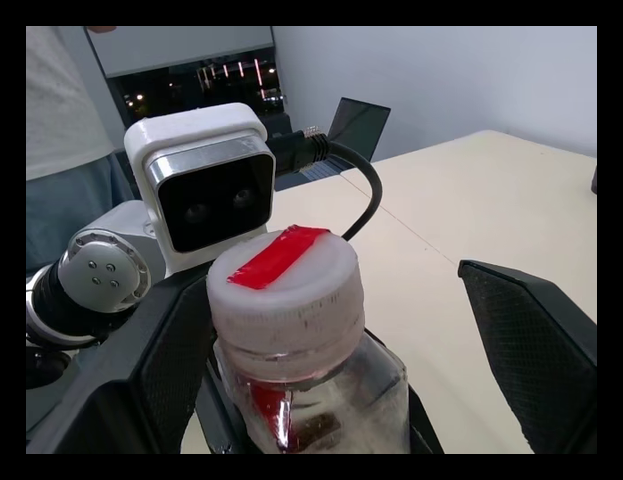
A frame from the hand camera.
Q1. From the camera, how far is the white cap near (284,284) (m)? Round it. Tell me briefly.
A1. Estimated at 0.07 m.

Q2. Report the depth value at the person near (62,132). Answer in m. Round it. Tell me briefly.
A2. Roughly 0.69 m.

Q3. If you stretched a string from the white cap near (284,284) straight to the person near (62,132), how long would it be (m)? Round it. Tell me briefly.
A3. About 0.81 m, straight-line.

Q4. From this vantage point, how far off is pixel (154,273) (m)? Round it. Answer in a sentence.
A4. It's 0.20 m away.

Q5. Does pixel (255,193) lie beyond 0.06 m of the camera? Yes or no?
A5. Yes

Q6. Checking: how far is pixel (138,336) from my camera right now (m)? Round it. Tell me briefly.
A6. Roughly 0.06 m.

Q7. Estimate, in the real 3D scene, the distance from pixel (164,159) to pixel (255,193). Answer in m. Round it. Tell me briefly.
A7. Straight line: 0.03 m.

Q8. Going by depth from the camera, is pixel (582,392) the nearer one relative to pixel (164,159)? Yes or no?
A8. Yes

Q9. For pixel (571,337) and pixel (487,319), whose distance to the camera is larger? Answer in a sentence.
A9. It's pixel (487,319).

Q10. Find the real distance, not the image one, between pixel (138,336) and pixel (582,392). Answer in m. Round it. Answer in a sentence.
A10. My estimate is 0.08 m.

